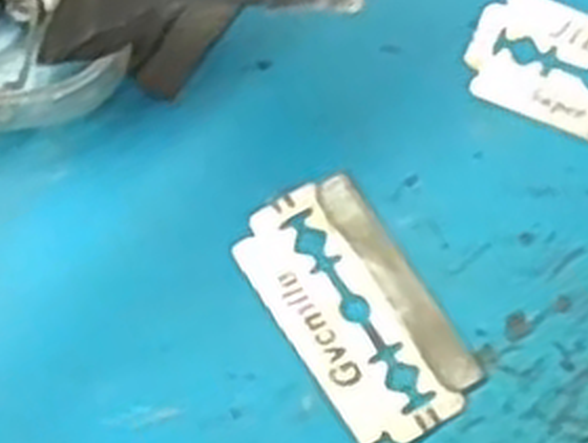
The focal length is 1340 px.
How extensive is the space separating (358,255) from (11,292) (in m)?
0.055

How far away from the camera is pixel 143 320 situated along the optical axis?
0.209m

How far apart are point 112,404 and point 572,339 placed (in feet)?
0.235

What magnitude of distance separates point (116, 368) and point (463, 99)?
0.238ft

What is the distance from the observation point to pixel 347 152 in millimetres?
221

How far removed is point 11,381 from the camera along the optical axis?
8.01 inches

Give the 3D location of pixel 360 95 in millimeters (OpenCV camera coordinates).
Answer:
(11, -21, 224)

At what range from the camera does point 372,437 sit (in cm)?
20.5

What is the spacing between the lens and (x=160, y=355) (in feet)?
0.680

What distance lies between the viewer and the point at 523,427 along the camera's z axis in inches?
8.19

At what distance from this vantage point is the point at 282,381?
0.679 ft

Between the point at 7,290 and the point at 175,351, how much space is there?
0.028 meters

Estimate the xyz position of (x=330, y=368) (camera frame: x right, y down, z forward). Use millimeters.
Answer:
(6, 22, 208)

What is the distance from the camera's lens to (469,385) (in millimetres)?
209

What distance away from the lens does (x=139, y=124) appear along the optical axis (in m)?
0.218

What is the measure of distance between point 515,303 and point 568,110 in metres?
0.035

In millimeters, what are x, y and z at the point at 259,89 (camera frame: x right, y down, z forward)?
(-6, -22, 223)

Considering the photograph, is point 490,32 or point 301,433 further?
point 490,32
